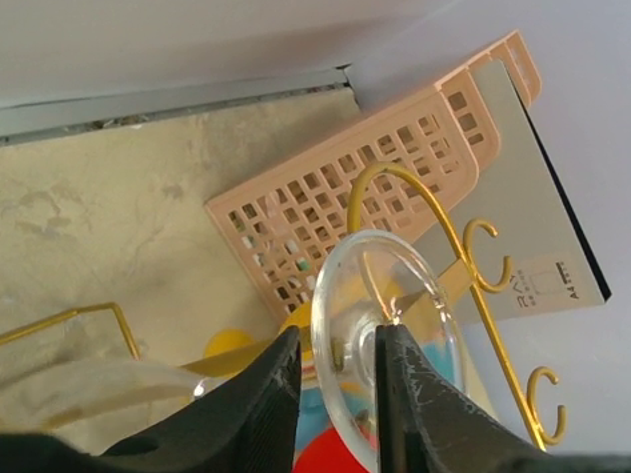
1. Which is closer: the spot at pixel (x=270, y=247), the spot at pixel (x=588, y=25)?
the spot at pixel (x=270, y=247)
2. The spot at pixel (x=266, y=309) and the spot at pixel (x=624, y=121): how much farther off is the second one?
11.6 cm
3. Give me the depth of the spot at pixel (x=107, y=33).
42.3 cm
